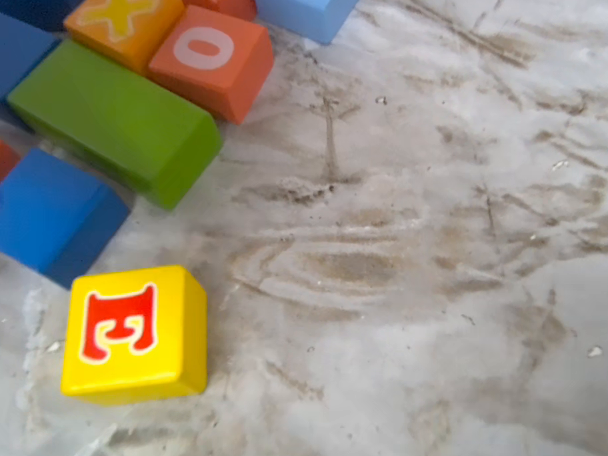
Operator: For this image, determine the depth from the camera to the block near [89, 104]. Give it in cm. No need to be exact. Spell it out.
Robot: fourteen centimetres
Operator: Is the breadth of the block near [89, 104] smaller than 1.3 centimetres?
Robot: no
